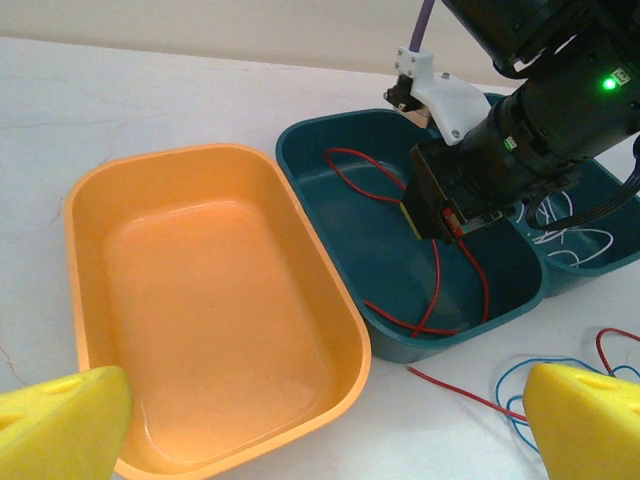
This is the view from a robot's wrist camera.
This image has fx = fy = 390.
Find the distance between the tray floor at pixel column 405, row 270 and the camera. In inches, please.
14.3 inches
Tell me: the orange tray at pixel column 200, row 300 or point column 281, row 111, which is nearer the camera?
The orange tray at pixel column 200, row 300
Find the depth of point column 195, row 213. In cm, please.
36.5 centimeters
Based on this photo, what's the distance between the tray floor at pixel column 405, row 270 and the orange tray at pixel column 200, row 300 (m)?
0.182 meters
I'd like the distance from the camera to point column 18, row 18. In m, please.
0.495 meters
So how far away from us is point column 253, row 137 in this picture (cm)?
45.3 centimeters
